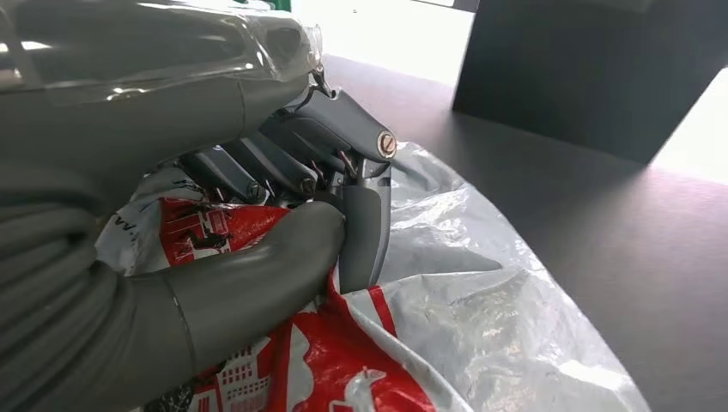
- dist the surface at (596, 61) to the surface at (542, 71)?
1) 3.2cm
2) 1.7cm
- 1
- Tell me the distance between the surface at (585, 120) and the surface at (706, 17).
1) 7.9cm
2) 12.9cm
- 1
- How far off is the surface at (673, 94) from whoever took this picture?
1) 23.1cm
2) 10.7cm
- 1
- Of the two, the surface at (644, 99) and the surface at (706, 17), which one is farther back?
1) the surface at (706, 17)
2) the surface at (644, 99)
- 2
- What's the depth of the surface at (701, 36) in this frame?
1) 20.9cm
2) 7.5cm
3) 4.5cm
4) 12.5cm
- 1
- Judge whether the surface at (596, 61) lies more than 60cm away from the camera.
1) Yes
2) No
- 2
- How much distance lies between the surface at (701, 36) and the surface at (644, 99), point to point?
1) 4.1cm
2) 7.1cm
- 1
